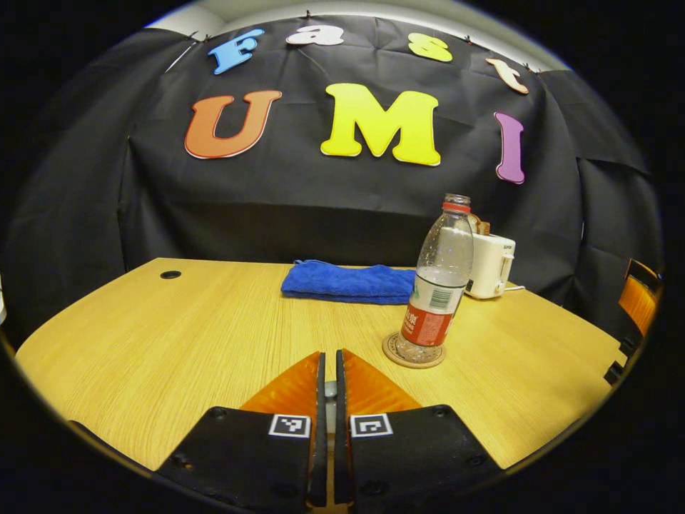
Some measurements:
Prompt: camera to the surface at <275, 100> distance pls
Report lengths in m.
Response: roughly 0.516 m

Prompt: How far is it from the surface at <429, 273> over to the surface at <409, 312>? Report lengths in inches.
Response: roughly 2.4 in

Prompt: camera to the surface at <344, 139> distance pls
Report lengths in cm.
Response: roughly 54.7 cm

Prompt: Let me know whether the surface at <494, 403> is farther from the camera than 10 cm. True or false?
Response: true

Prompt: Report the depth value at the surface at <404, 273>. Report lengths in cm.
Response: roughly 51.8 cm

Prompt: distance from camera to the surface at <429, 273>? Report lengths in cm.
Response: roughly 22.1 cm

